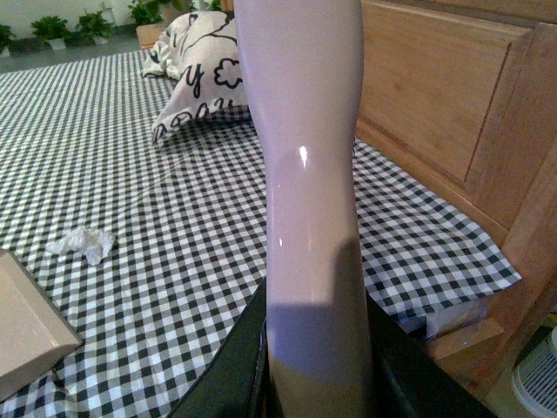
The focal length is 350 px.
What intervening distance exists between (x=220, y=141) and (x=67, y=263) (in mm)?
372

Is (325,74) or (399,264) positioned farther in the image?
(399,264)

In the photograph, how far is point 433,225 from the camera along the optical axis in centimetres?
47.2

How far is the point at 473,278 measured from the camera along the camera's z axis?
1.337ft

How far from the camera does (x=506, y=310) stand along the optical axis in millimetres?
449

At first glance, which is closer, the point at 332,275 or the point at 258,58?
the point at 332,275

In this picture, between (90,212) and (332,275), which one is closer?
(332,275)

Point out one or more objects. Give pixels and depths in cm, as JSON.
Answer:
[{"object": "glossy pale lilac-white tool handle", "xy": [305, 174], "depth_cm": 8.5}, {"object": "pan", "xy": [26, 331], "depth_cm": 38.2}]

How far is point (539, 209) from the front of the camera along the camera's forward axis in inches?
14.92

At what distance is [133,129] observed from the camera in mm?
809

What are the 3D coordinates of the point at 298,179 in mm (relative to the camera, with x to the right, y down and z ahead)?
(5, -8, 85)

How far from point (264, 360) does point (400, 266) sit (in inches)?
14.99

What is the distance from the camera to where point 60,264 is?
0.475m

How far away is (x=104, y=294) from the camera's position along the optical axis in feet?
1.399

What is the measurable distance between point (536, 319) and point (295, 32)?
519mm

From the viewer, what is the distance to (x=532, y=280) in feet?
1.331

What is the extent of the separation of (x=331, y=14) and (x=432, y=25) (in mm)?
461

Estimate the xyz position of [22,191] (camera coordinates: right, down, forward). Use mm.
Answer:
(-471, -41, 630)
